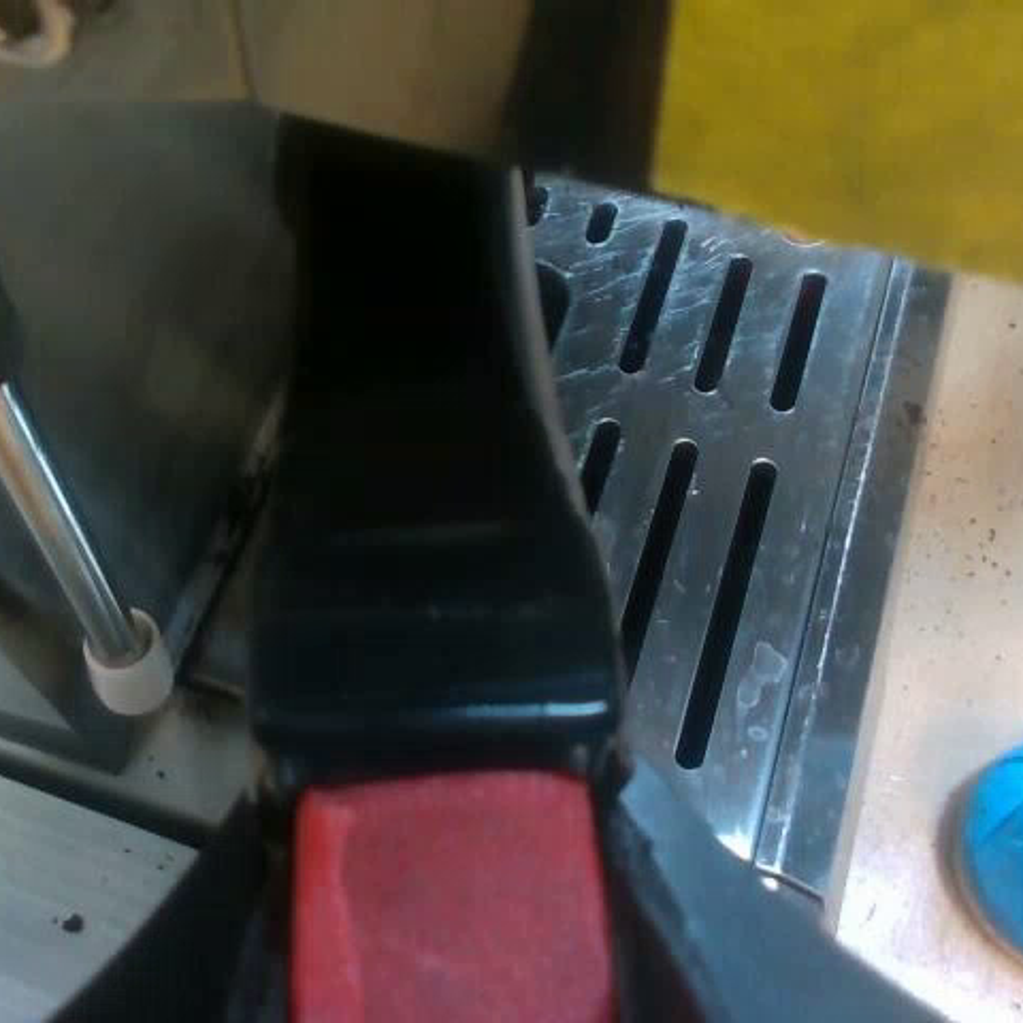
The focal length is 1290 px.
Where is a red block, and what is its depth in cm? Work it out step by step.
Position in the image: (446, 889)
Endpoints: (295, 897), (604, 897)
Span in the image = 604 - 295 = 309 px
True span ≈ 2.0 cm
Distance = focal length × true span / span in the image = 1290 × 2.0 / 309 = 8.3 cm
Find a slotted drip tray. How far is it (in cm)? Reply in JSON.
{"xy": [740, 363], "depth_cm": 27.2}
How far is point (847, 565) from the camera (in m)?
0.249
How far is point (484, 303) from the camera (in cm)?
10.8
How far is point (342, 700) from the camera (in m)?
0.084
